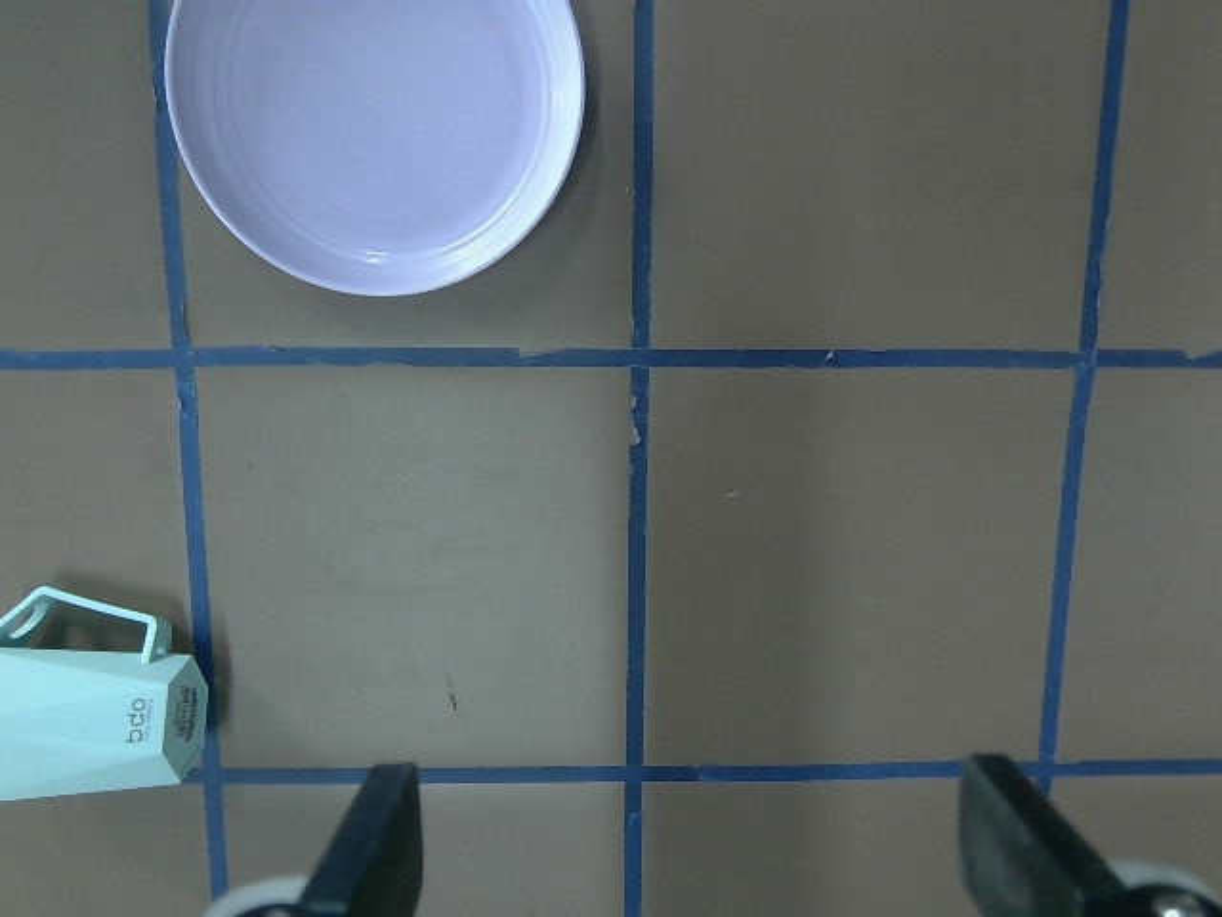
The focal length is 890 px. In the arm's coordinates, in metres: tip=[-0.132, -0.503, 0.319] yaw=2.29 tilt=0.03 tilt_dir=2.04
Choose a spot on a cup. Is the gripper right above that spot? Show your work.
Cup: at (96, 723)
Spot straight below the gripper: (625, 494)
Error right in the picture ≈ -0.264 m
Error up in the picture ≈ -0.098 m
Picture right, in the arm's axes = (cos(yaw), sin(yaw)) = (cos(2.29), sin(2.29)) = (-0.659, 0.752)
Picture up, in the arm's axes = (-sin(yaw), cos(yaw)) = (-0.752, -0.659)
Move = error right * picture right + error up * picture up = -0.264 * (-0.659, 0.752) + (-0.098) * (-0.752, -0.659) = (0.248, -0.134) m
New position = tip + move = (-0.132, -0.503) + (0.248, -0.134) = (0.116, -0.637) m
Distance to move = sqrt(0.248^2 + (-0.134)^2) = 0.282 m
Lined up (within 0.02 m)? 0.282 >= 0.02, so no
